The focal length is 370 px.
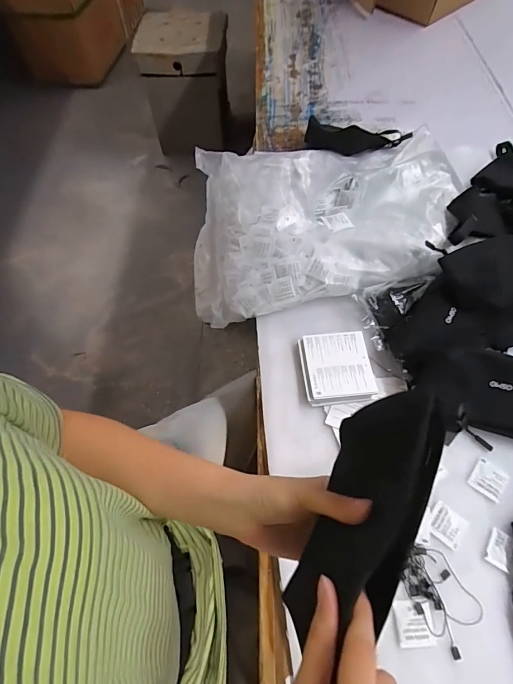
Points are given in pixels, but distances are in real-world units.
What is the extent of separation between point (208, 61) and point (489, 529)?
2.084m

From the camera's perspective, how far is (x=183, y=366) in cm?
141.3

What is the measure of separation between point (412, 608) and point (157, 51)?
2.247 metres

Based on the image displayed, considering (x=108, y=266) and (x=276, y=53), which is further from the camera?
(x=108, y=266)

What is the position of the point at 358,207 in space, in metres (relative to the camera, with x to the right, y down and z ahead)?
(0.172, -0.228, 0.627)

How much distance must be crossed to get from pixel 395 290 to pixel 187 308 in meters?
1.101

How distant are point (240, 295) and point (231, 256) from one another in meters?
0.071

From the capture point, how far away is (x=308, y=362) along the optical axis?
1.770 feet

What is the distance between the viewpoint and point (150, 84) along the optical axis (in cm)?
194.8

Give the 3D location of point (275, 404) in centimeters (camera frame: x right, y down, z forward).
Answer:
(2.7, 8.9, 52.7)

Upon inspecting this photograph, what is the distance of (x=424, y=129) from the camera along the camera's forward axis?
71.6 cm

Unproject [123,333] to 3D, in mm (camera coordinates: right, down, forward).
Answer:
(-515, -34, 1438)

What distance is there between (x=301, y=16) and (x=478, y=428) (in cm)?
139.6

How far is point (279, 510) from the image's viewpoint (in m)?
0.292

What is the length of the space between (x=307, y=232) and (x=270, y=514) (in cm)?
43.5

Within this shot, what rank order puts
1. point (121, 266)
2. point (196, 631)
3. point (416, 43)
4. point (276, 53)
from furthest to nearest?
point (121, 266) > point (416, 43) > point (276, 53) > point (196, 631)

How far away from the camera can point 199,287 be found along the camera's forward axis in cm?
140.2

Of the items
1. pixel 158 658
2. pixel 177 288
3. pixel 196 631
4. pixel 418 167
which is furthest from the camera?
pixel 177 288

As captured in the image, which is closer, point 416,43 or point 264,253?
point 264,253

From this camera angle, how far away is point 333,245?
589 millimetres

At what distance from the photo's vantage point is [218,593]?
1.513 ft

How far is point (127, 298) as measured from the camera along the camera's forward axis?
1.725 metres

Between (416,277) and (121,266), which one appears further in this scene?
(121,266)
